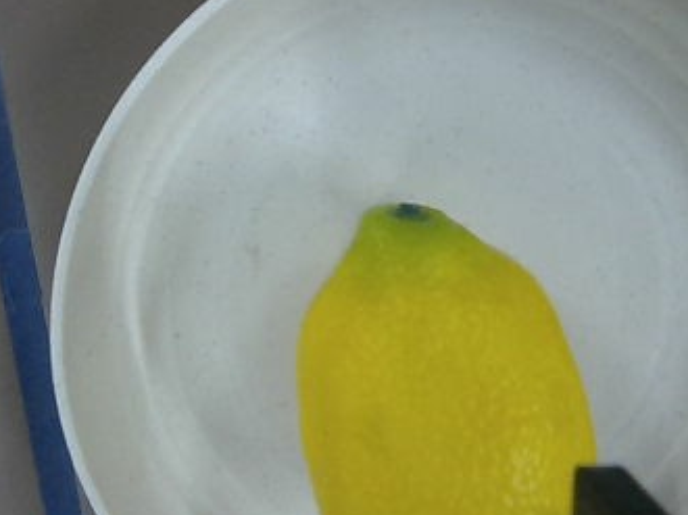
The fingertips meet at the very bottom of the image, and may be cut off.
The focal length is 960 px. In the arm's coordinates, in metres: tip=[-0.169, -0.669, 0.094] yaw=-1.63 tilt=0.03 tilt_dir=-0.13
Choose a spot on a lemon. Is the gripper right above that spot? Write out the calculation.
Lemon: pixel (443, 409)
Spot straight below the gripper: (248, 352)
Gap right in the image: about 0.035 m
Gap up in the image: about 0.005 m, ignoring height (the point only appears below the landing spot because of the viewpoint)
Image right, in the arm's axes = (cos(yaw), sin(yaw)) = (cos(-1.63), sin(-1.63)) = (-0.059, -0.998)
Image up, in the arm's axes = (-sin(yaw), cos(yaw)) = (0.998, -0.059)
Move = gap right * image right + gap up * image up = 0.035 * (-0.059, -0.998) + 0.005 * (0.998, -0.059) = (0.003, -0.035) m
New position = tip + move = (-0.169, -0.669) + (0.003, -0.035) = (-0.166, -0.704) m
Distance to move = sqrt(0.003^2 + (-0.035)^2) = 0.035 m
Lined up (within 0.02 m)? 0.035 >= 0.02, so no
